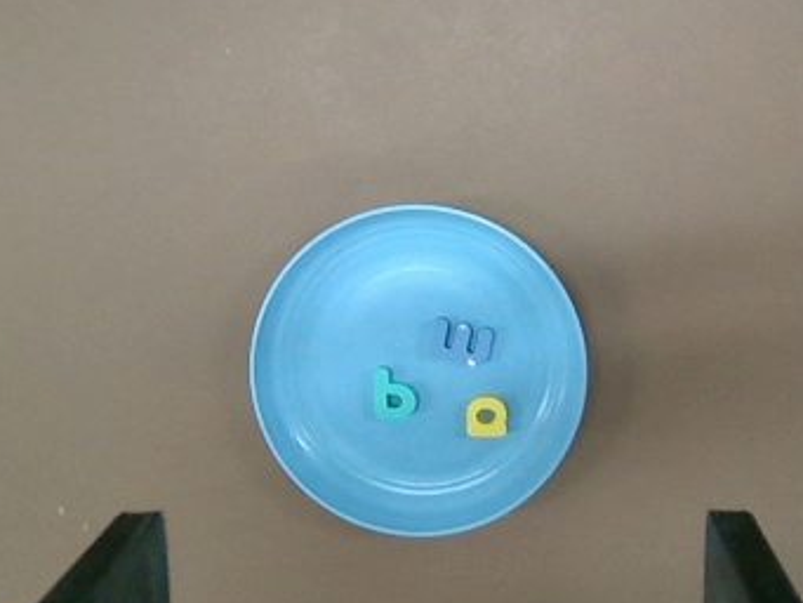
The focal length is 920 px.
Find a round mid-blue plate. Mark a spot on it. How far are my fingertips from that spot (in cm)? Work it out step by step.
Where the fingertips would meet: at (439, 532), depth ≈ 16.4 cm
Round mid-blue plate: at (420, 359), depth ≈ 55.3 cm
Ahead = object depth - fingertip depth = 55.3 - 16.4 = 38.9 cm
Right of the fingertips ≈ -3.6 cm
Down from the fingertips ≈ 4.2 cm
Distance = sqrt(ahead^2 + right^2 + down^2) = sqrt(38.9^2 + (-3.6)^2 + 4.2^2) = 39.3 cm
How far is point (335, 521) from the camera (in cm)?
56.4
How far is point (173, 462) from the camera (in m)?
0.562
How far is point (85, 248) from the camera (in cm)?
55.4
